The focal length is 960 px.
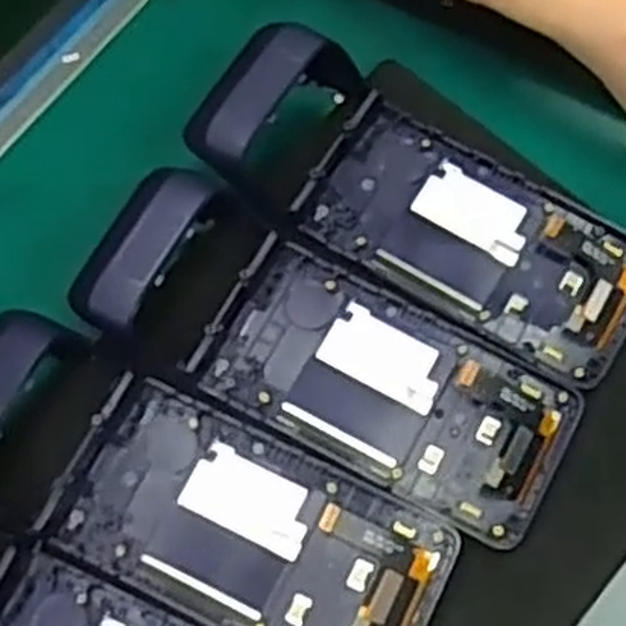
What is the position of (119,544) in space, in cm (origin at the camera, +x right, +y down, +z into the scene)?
(-8.3, 10.0, 42.9)

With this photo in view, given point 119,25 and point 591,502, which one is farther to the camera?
point 119,25

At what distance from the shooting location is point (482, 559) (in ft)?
1.368

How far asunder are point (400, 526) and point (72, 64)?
0.977 feet

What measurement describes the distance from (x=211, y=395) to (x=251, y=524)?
0.060 metres

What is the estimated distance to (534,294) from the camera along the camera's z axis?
1.474 ft

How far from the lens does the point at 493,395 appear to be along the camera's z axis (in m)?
0.436

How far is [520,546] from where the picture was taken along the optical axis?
41.9 centimetres

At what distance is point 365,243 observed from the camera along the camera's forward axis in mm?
462

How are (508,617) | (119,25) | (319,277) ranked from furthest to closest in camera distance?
1. (119,25)
2. (319,277)
3. (508,617)

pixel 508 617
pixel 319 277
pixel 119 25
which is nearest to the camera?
pixel 508 617

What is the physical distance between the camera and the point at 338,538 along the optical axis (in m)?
0.419

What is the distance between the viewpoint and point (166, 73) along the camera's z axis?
0.520m

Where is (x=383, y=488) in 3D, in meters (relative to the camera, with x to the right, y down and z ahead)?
(0.031, 0.077, 0.426)

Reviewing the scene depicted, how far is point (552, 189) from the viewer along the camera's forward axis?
470 mm

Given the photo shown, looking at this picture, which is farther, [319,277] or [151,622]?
[319,277]

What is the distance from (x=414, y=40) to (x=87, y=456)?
0.906 ft

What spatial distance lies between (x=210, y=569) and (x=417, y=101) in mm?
247

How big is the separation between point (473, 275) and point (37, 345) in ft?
0.651

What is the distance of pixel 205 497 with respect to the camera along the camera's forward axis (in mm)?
432

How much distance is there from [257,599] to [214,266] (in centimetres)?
15.5

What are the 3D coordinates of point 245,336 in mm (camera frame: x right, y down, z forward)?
(-31, 11, 452)
